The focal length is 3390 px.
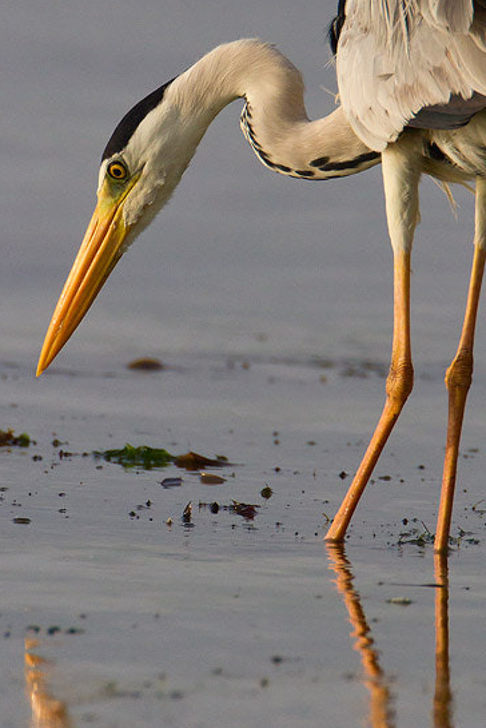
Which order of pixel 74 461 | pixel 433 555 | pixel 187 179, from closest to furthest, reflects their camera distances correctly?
1. pixel 433 555
2. pixel 74 461
3. pixel 187 179

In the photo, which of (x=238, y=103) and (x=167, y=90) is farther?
(x=238, y=103)

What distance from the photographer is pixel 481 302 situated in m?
26.6

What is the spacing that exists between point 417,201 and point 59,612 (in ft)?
14.5

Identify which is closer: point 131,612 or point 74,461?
point 131,612

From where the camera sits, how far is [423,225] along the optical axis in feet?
106

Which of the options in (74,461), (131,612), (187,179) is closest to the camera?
(131,612)

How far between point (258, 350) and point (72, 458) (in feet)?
23.1

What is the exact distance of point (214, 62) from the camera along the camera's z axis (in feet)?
50.1

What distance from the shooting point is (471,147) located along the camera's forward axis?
13.4 m

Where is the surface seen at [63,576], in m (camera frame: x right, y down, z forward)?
(-0.57, 0.67, 10.72)

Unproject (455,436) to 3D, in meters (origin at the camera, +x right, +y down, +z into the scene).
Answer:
(0.87, 0.29, 13.82)

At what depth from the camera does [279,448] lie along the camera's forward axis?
1631cm

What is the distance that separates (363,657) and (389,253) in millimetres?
20384

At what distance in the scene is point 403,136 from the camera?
44.6 feet

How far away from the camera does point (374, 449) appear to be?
13787 mm

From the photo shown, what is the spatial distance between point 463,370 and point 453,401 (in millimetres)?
170

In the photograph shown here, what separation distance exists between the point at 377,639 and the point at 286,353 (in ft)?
39.7

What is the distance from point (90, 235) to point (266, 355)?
6.01 metres

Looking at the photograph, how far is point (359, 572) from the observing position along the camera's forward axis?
11578mm

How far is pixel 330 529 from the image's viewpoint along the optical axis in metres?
12.7

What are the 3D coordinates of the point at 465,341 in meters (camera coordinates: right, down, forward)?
(0.95, -0.10, 14.49)
